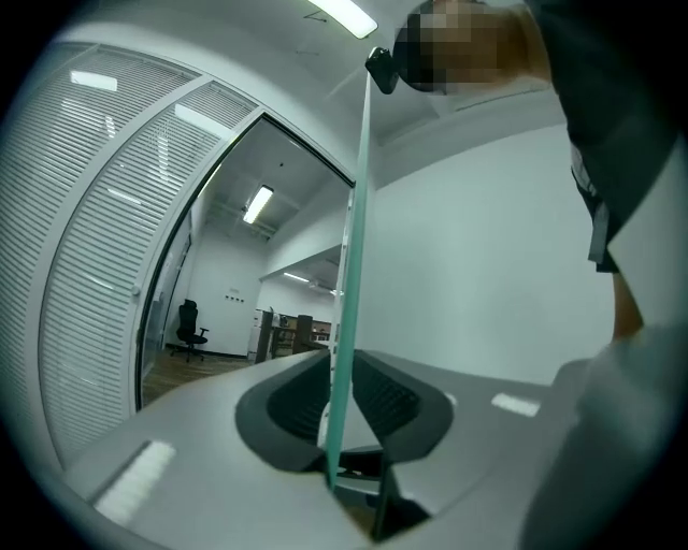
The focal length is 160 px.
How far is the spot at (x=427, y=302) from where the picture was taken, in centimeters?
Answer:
about 76.4 cm
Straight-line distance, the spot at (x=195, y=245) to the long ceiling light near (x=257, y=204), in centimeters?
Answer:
about 165.7 cm
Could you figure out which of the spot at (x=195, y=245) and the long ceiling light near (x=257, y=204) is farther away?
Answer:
the spot at (x=195, y=245)
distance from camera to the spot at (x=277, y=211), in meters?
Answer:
about 2.957 m
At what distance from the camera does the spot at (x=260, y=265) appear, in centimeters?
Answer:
about 338.9 cm
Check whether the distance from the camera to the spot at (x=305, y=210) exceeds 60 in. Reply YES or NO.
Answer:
YES
